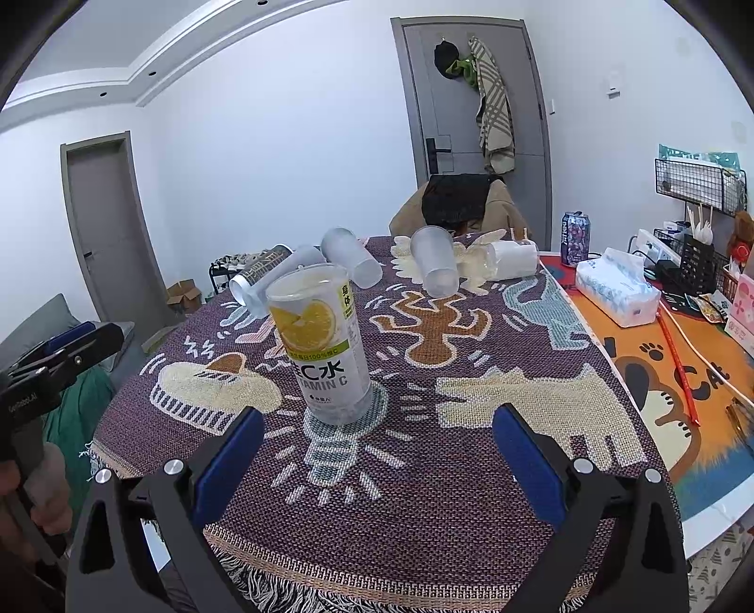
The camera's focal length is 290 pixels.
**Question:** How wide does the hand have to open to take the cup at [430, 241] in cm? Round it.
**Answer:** Best guess: 6 centimeters.

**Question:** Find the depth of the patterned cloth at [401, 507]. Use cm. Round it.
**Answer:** Roughly 17 centimeters from the viewpoint.

